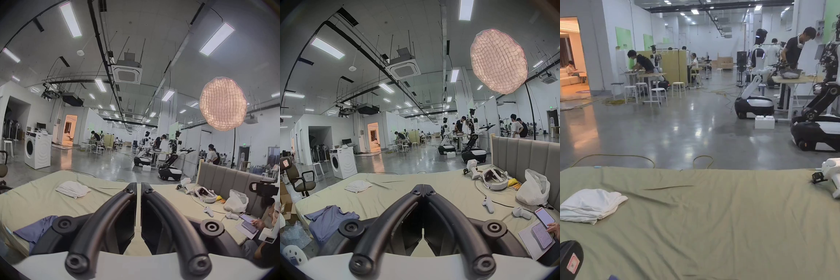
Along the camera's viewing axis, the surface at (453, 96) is 6.7 meters out.
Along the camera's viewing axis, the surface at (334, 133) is 5.6 meters out.
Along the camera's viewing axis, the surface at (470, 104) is 3.8 meters out.
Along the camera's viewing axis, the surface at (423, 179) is 1.1 meters out.
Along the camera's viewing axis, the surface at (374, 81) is 5.8 meters out.
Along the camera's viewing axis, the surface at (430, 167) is 2.9 meters out.
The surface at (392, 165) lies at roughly 3.6 meters from the camera.
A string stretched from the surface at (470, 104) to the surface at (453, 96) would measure 3.3 meters.
